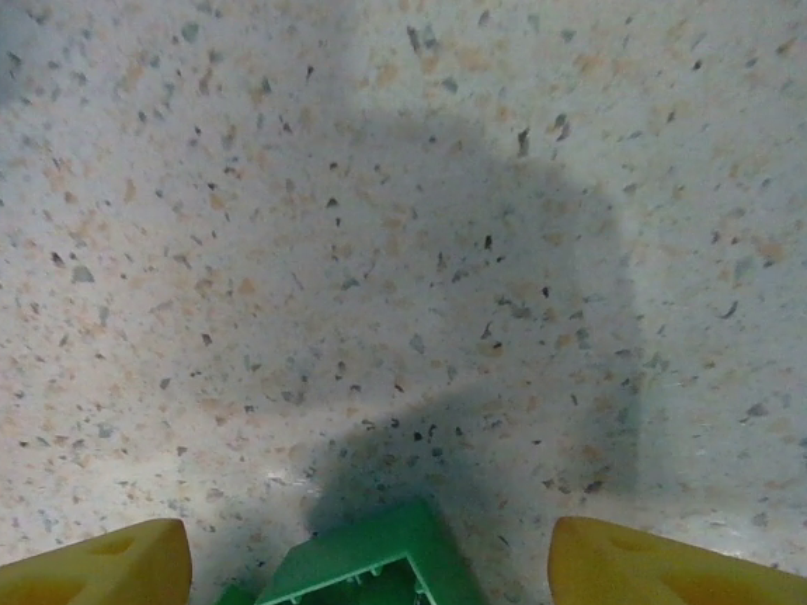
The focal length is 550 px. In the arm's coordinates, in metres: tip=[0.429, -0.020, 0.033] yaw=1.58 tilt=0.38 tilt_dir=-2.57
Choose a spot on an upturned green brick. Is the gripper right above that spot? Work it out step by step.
Upturned green brick: at (379, 597)
Spot straight below the gripper: (370, 542)
Gap right in the picture: about 0.001 m
Gap up in the picture: about -0.010 m
Picture right, in the arm's axes = (cos(yaw), sin(yaw)) = (cos(1.58), sin(1.58)) = (-0.009, 1.000)
Picture up, in the arm's axes = (-sin(yaw), cos(yaw)) = (-1.000, -0.009)
Move = gap right * picture right + gap up * picture up = 0.001 * (-0.009, 1.000) + (-0.010) * (-1.000, -0.009) = (0.010, 0.001) m
New position = tip + move = (0.429, -0.020) + (0.010, 0.001) = (0.439, -0.019) m
Length of the move = sqrt(0.010^2 + 0.001^2) = 0.010 m
Lined up (within 0.02 m)? 0.010 < 0.02, so yes
